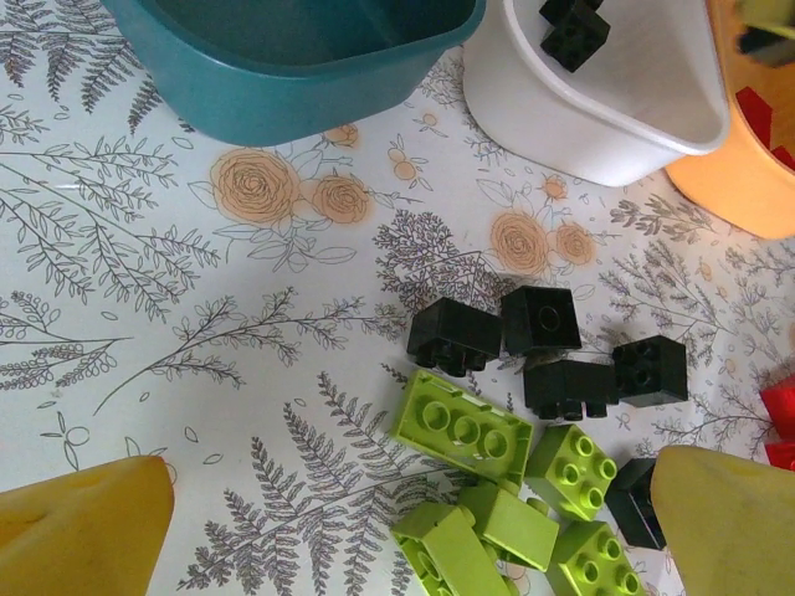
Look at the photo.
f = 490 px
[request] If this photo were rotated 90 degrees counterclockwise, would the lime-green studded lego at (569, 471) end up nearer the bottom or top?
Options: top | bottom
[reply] top
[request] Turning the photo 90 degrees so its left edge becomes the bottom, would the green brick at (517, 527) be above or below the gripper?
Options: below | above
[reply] above
